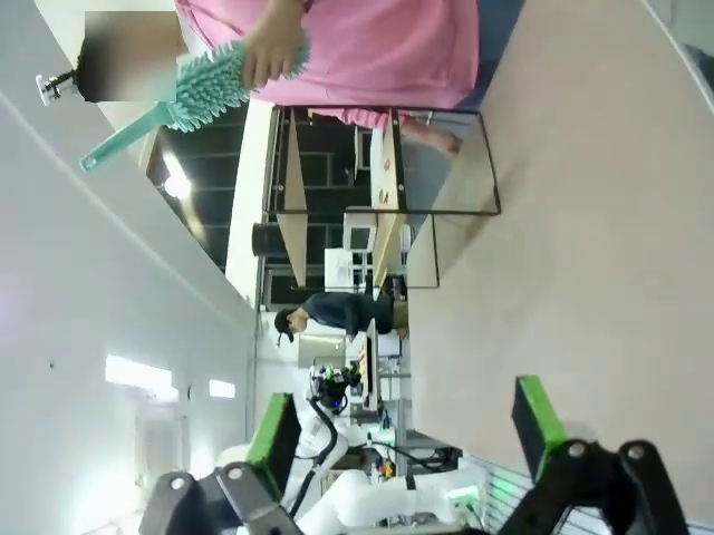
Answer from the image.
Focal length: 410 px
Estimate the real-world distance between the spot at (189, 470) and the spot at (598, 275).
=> 3.95m
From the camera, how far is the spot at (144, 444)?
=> 2.62m
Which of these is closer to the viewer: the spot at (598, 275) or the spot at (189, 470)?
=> the spot at (598, 275)
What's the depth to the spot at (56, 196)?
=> 1.77m
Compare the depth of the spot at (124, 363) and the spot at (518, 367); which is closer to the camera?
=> the spot at (518, 367)
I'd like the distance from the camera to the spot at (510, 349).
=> 0.54m
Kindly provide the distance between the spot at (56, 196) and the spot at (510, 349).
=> 2.26m
